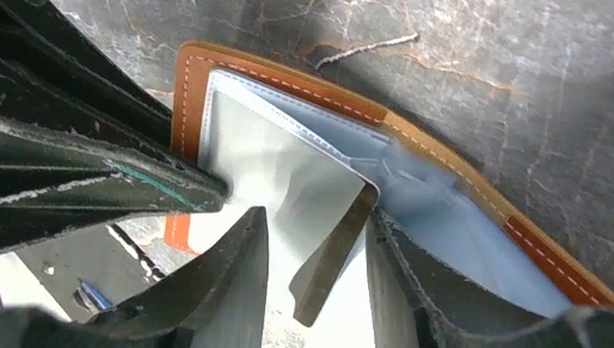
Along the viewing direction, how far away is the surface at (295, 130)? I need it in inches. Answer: 5.8 inches
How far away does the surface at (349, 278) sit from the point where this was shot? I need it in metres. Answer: 0.167 metres
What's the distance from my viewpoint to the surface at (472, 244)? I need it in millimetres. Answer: 133 millimetres
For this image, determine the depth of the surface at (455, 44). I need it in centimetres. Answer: 12.4 centimetres
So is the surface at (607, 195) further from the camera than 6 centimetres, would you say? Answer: yes
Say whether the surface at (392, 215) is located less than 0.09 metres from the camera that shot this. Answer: no
